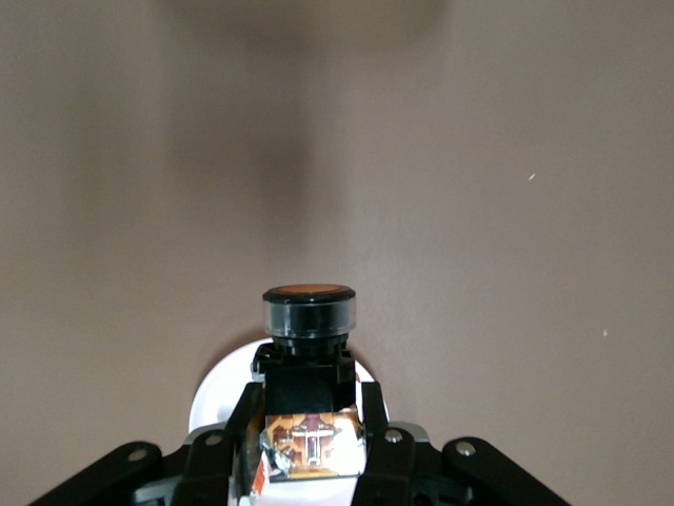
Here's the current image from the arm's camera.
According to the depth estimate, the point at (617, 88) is 36.0 cm from the camera.
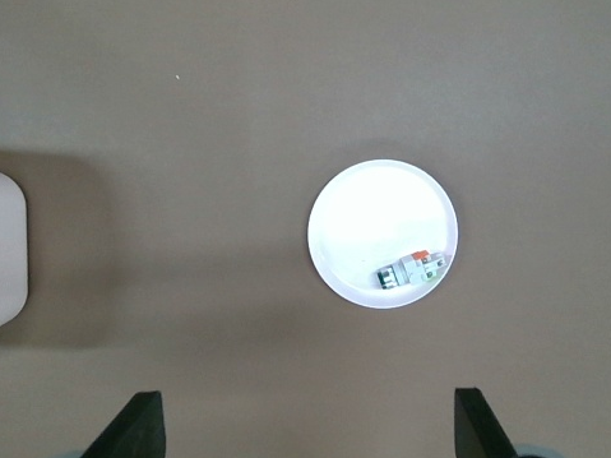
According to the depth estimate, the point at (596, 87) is 57.6 cm from the camera.
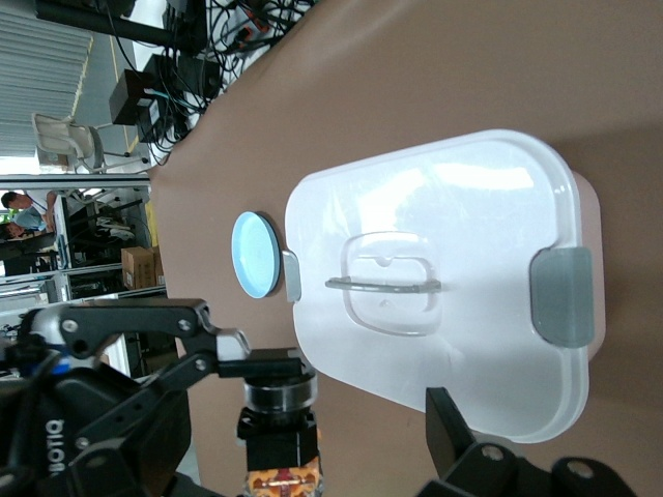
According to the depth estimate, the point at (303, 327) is 49.0 cm from the camera.
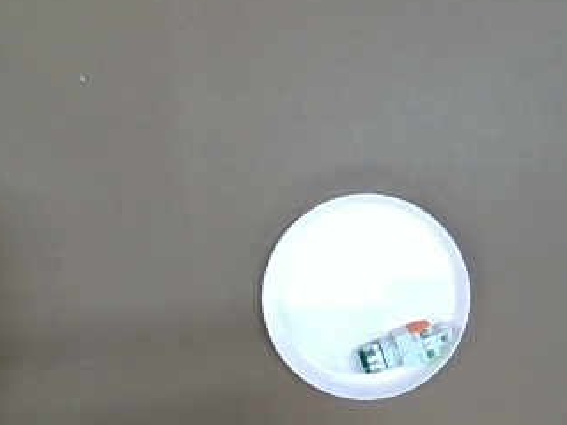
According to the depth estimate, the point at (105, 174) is 63.4 cm from the camera.
